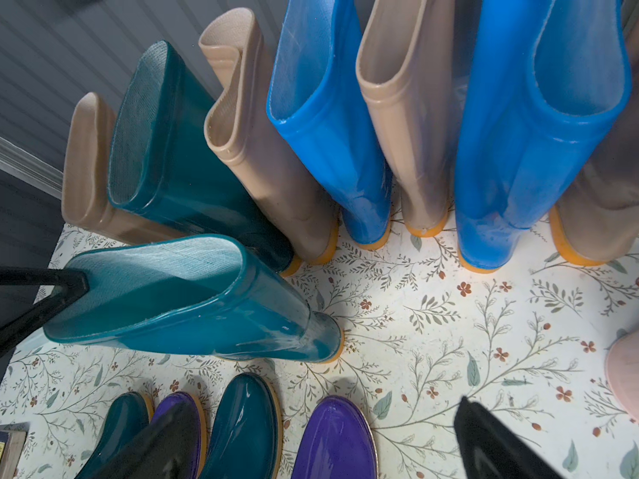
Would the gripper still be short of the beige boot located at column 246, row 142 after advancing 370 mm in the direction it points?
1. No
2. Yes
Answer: 1
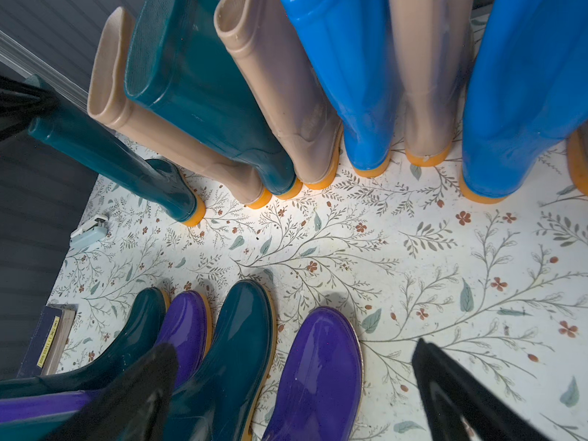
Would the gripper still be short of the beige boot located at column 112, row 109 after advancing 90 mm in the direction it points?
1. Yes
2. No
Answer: 1
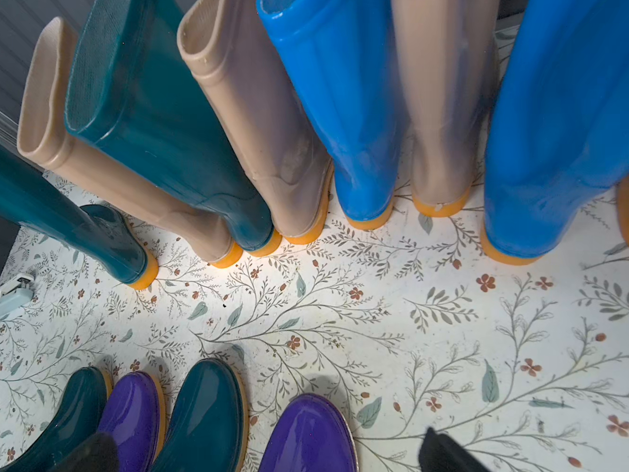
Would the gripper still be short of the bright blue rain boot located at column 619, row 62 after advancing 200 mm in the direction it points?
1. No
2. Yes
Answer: 1
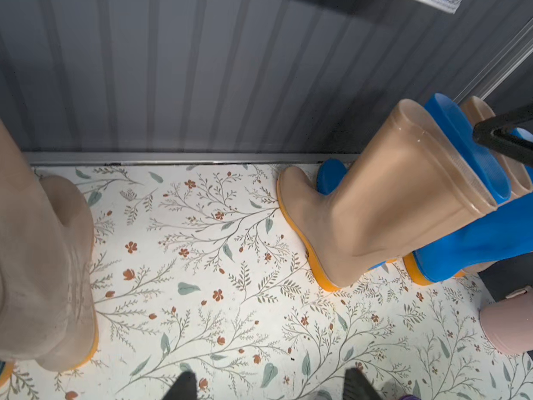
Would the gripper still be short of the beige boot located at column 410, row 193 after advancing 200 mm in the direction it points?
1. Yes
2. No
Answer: 1
